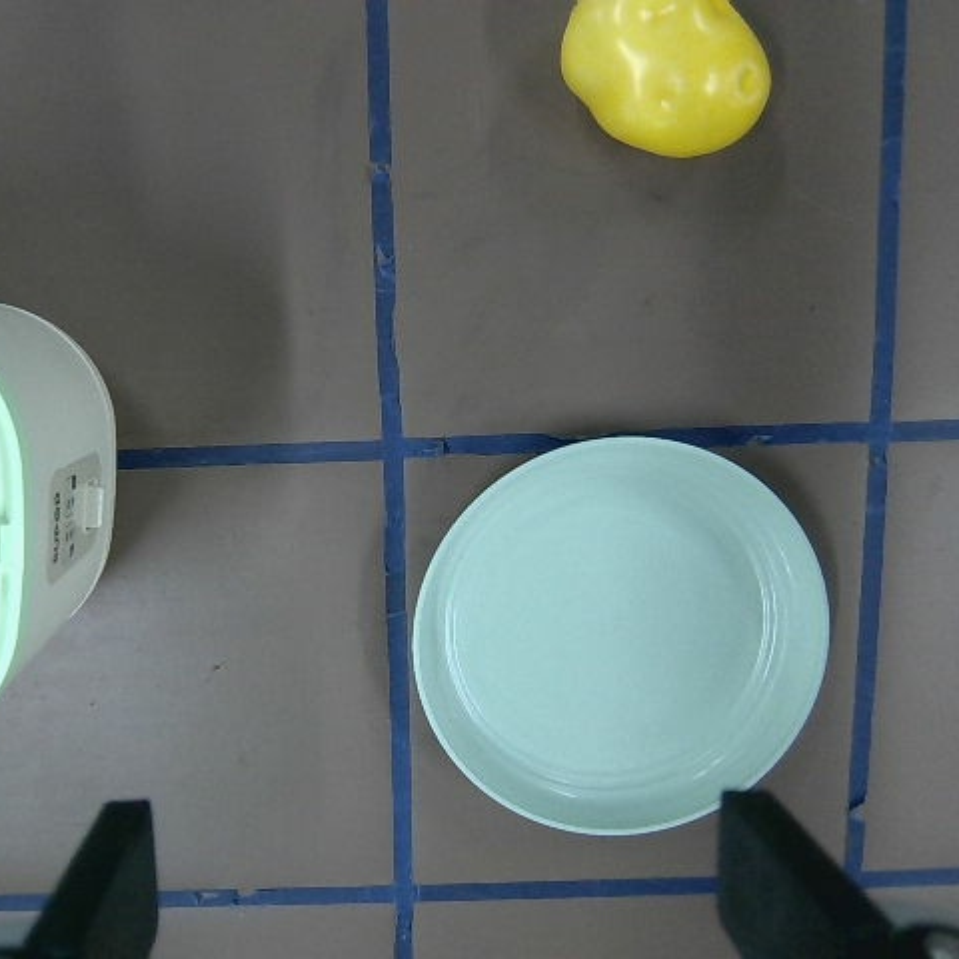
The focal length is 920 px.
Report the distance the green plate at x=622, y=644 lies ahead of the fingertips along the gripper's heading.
301 millimetres from the fingertips.

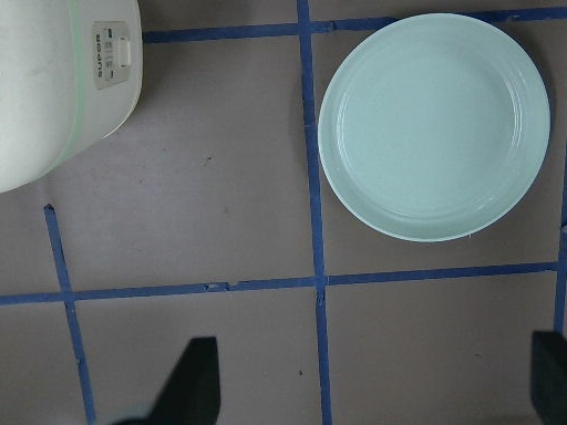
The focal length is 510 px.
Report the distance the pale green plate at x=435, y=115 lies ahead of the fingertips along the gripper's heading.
303 millimetres from the fingertips.

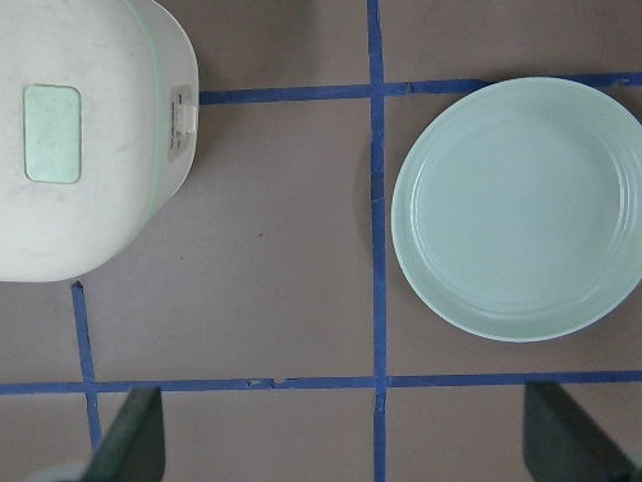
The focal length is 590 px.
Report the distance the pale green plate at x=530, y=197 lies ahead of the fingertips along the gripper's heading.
294 millimetres from the fingertips.

